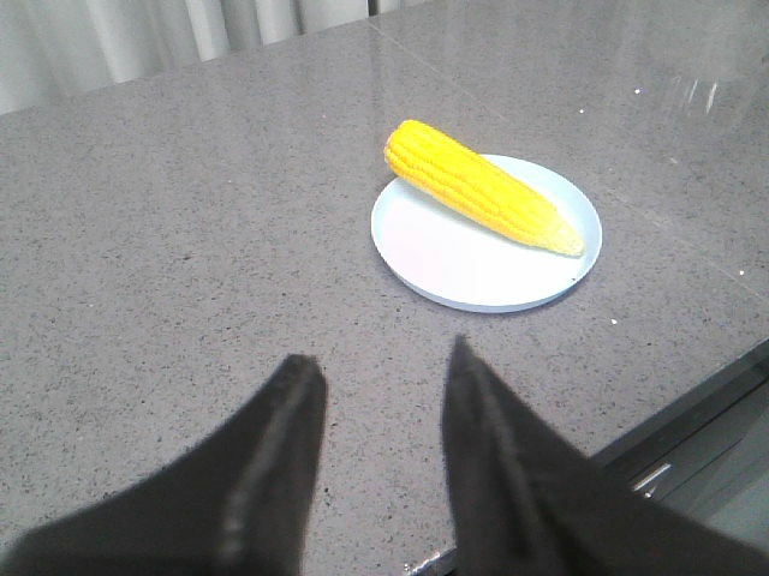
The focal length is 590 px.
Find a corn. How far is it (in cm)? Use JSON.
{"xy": [428, 159], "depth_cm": 47.4}
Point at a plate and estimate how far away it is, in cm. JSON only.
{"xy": [449, 258], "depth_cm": 46.5}
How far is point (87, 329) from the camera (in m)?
0.43
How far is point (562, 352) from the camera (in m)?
0.40
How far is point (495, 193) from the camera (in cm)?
45.9
